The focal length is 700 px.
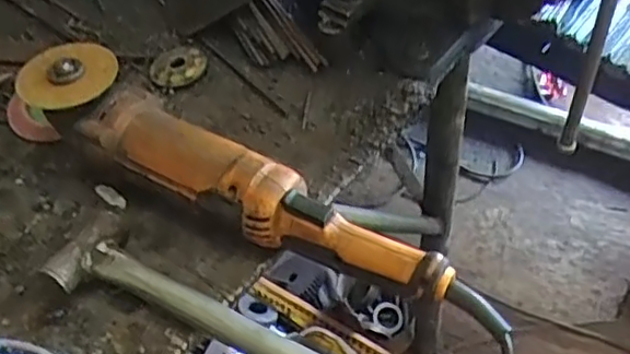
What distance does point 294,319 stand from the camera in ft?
4.48

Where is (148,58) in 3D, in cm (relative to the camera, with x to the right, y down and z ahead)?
(-16.6, -11.8, 69.9)

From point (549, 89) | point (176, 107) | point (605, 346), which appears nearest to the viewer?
point (176, 107)

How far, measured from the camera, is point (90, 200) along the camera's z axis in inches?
23.34

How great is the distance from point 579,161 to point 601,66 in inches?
13.49

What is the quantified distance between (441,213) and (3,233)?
25.29 inches

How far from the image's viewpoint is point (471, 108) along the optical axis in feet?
5.77

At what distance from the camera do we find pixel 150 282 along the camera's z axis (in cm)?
49.9

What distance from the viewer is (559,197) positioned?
5.351ft

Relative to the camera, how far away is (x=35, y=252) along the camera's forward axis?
0.56m

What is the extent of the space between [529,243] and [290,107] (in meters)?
1.07

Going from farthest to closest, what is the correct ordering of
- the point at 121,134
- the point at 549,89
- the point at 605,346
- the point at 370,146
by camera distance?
the point at 549,89, the point at 605,346, the point at 370,146, the point at 121,134

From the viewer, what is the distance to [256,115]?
2.105 ft

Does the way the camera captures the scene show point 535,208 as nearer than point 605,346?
No

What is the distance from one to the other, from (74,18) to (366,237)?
446 mm

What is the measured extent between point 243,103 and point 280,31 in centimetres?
8.7

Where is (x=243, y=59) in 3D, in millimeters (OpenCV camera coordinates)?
(-71, -116, 692)

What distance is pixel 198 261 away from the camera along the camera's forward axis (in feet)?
1.77

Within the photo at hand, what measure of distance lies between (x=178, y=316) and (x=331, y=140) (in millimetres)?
204

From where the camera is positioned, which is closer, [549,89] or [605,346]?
[605,346]

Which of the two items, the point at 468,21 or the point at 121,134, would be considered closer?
the point at 121,134

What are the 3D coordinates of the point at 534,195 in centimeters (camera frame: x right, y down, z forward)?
(51.3, 4.2, 163.6)

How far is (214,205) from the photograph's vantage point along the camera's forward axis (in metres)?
0.52
